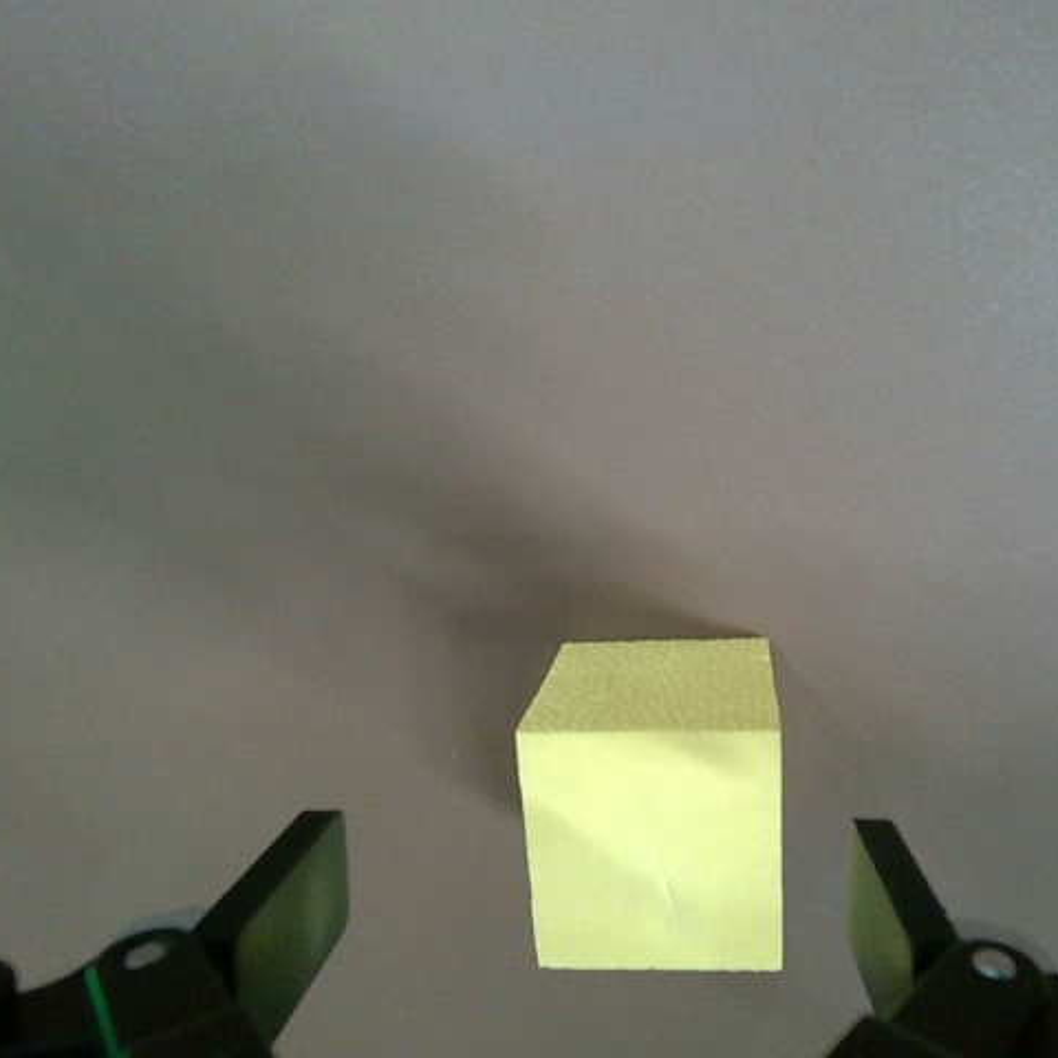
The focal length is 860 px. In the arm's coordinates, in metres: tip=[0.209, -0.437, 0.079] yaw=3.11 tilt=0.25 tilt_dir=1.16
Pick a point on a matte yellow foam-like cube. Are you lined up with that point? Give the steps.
Matte yellow foam-like cube: pixel (649, 739)
Where the gripper would land: (619, 773)
Offset right in the image ≈ 0.007 m
Offset up in the image ≈ 0.008 m
Image right, in the arm's axes = (cos(yaw), sin(yaw)) = (cos(3.11), sin(3.11)) = (-1.000, 0.032)
Image up, in the arm's axes = (-sin(yaw), cos(yaw)) = (-0.032, -1.000)
Move = offset right × image right + offset up × image up = 0.007 × (-1.000, 0.032) + 0.008 × (-0.032, -1.000) = (-0.007, -0.008) m
Goal = tip + move = (0.209, -0.437) + (-0.007, -0.008) = (0.202, -0.445) m
Distance to move = √((-0.007)² + (-0.008)²) = 0.011 m
Lined up (within 0.02 m)? 0.011 < 0.02, so yes
